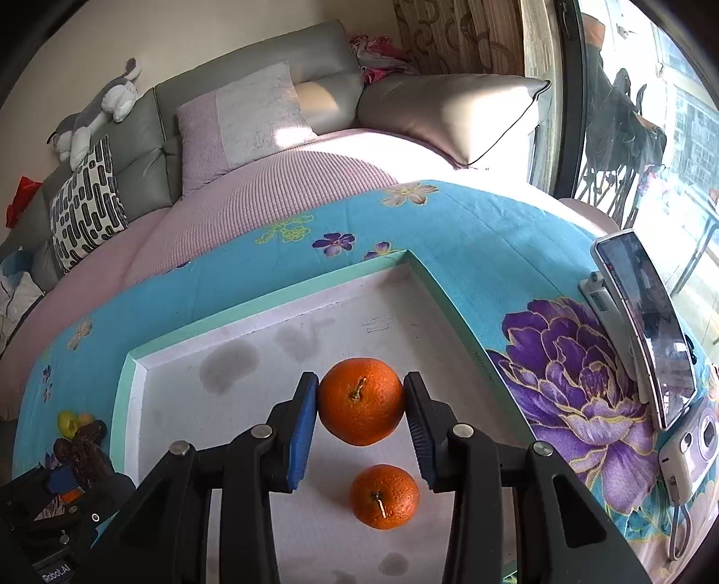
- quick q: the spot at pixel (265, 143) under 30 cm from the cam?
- No.
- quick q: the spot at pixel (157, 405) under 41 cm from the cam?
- Yes.
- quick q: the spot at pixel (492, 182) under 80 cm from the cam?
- Yes.
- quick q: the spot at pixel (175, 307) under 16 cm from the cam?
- No.
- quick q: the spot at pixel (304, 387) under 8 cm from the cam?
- No.
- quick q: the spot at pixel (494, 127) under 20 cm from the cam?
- No.
